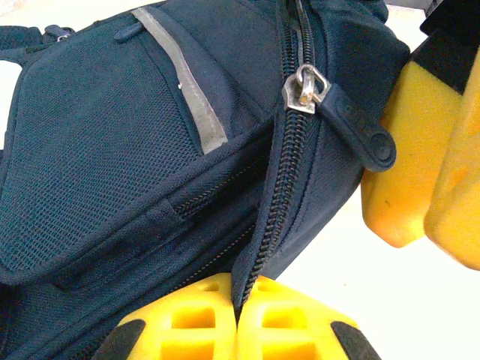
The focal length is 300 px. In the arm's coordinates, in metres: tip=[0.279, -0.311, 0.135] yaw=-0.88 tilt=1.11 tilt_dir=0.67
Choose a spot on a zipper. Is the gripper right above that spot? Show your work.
Zipper: at (281, 188)
Spot straight below the gripper: (237, 290)
Offset right in the image ≈ 0.012 m
Offset up in the image ≈ 0.020 m
Image right, in the arm's axes = (cos(yaw), sin(yaw)) = (cos(-0.88), sin(-0.88)) = (0.637, -0.771)
Image up, in the arm's axes = (-sin(yaw), cos(yaw)) = (0.771, 0.637)
Move = offset right · image right + offset up · image up = 0.012 · (0.637, -0.771) + 0.020 · (0.771, 0.637) = (0.023, 0.003) m
New position = tip + move = (0.279, -0.311) + (0.023, 0.003) = (0.302, -0.308) m
Length of the move = √(0.023² + 0.003²) = 0.023 m
Lined up (within 0.02 m)? 0.023 ≥ 0.02, so no
